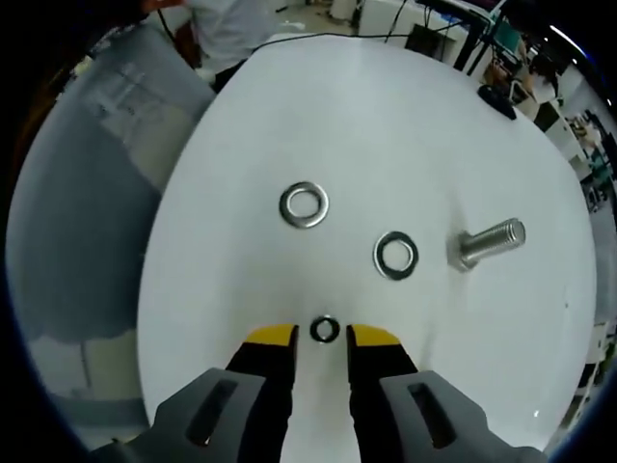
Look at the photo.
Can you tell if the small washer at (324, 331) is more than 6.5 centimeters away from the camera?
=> yes
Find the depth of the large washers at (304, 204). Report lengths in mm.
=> ~147 millimeters
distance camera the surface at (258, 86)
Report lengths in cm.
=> ~19.1 centimeters
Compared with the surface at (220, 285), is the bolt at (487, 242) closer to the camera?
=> yes
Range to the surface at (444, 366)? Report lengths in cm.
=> ~11.3 centimeters
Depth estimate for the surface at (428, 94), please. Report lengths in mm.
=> ~196 millimeters
